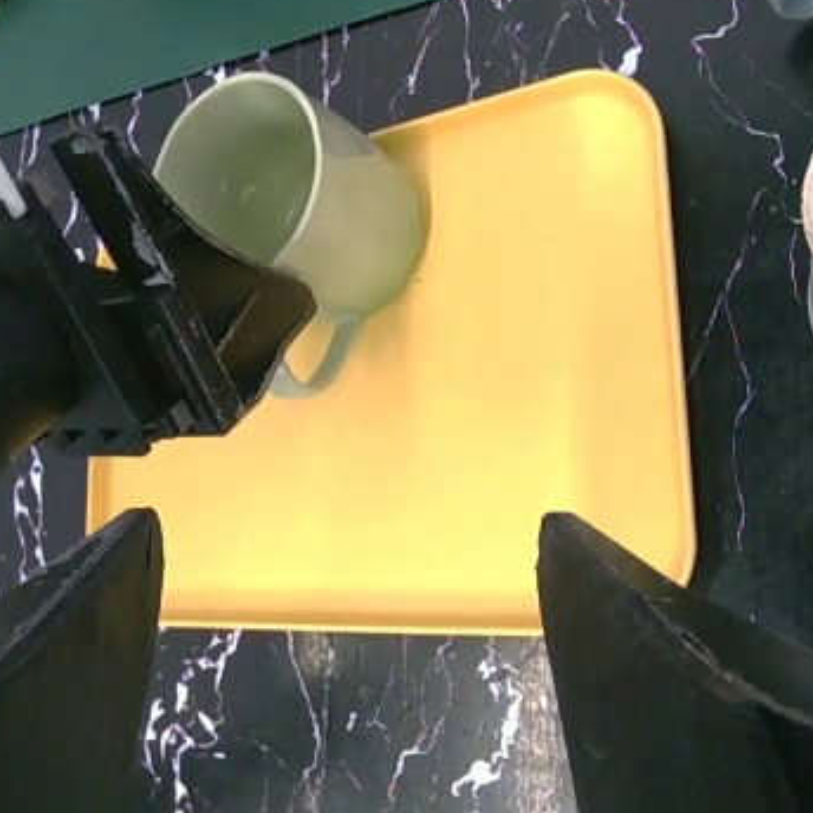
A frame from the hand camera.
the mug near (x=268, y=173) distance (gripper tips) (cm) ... 29
